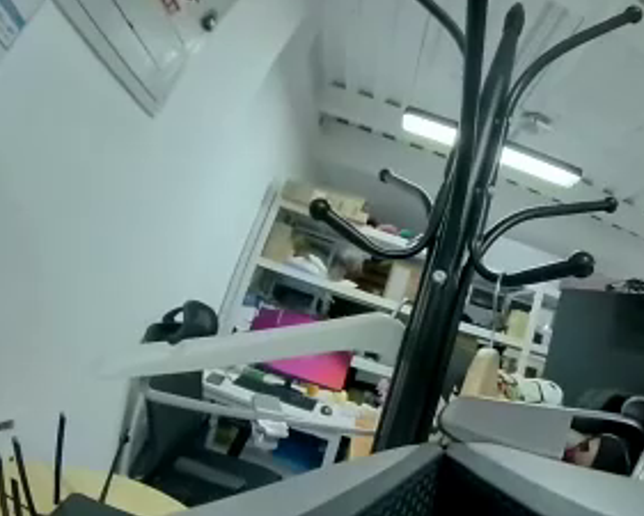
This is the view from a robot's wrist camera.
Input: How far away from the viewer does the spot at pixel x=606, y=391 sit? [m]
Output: 1.036
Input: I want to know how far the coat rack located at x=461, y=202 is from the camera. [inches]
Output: 11.2
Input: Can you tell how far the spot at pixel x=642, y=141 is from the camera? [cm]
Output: 154.9
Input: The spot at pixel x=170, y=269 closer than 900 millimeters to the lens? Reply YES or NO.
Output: NO.
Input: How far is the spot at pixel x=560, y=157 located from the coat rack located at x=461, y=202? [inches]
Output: 104.2
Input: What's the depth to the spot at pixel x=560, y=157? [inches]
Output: 86.0
